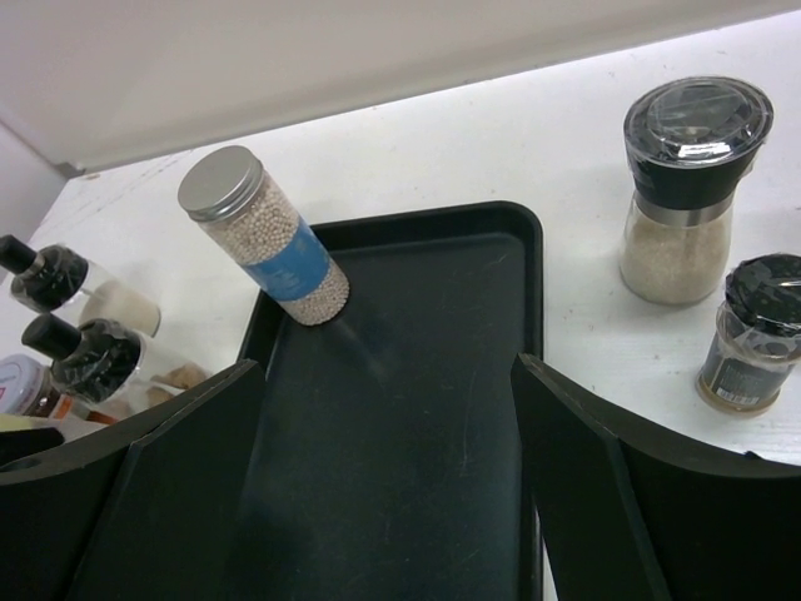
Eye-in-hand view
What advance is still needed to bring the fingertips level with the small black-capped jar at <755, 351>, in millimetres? The small black-capped jar at <755, 351>: 42 mm.
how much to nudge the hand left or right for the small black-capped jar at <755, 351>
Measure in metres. 0.162 m to the right.
